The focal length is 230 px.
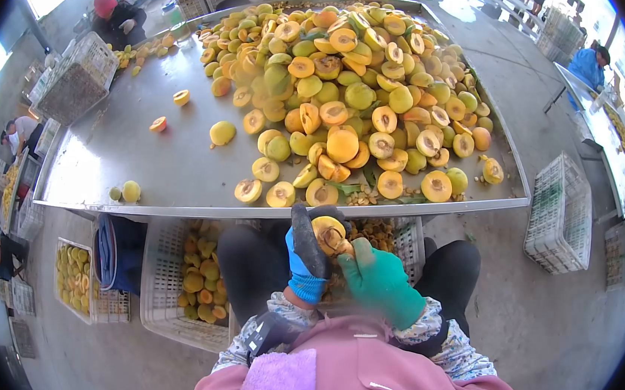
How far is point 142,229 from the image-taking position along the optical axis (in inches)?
24.61

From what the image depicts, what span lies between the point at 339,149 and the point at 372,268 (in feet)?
0.86

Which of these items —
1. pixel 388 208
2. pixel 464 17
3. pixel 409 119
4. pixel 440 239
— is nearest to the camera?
pixel 388 208

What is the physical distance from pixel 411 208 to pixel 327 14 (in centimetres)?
51.2

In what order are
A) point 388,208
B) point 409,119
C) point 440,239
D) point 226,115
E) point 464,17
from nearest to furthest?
point 388,208, point 409,119, point 226,115, point 440,239, point 464,17

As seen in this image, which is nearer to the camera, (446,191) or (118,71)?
(446,191)

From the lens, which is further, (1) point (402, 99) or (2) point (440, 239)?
(2) point (440, 239)

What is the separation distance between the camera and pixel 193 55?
813 mm

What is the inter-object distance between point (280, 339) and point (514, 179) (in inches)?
26.28

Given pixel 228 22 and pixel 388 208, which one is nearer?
pixel 388 208

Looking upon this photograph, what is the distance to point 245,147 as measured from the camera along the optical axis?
57.0cm

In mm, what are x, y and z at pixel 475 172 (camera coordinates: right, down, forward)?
(426, -56, 492)

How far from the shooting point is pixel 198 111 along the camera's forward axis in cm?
66.0

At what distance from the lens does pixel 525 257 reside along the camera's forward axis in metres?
0.70

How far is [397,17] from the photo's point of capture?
18.04 inches

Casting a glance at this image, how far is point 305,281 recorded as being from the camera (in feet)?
1.02

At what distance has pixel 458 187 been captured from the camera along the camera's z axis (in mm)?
455

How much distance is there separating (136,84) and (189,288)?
979mm

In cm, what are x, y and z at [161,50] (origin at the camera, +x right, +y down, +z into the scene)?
(-77.2, -72.9, 81.0)

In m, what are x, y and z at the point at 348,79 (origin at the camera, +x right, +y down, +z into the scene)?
(0.085, -0.275, 0.498)

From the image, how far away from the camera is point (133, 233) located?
0.59 metres

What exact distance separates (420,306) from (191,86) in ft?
3.12

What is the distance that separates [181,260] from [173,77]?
2.471 ft
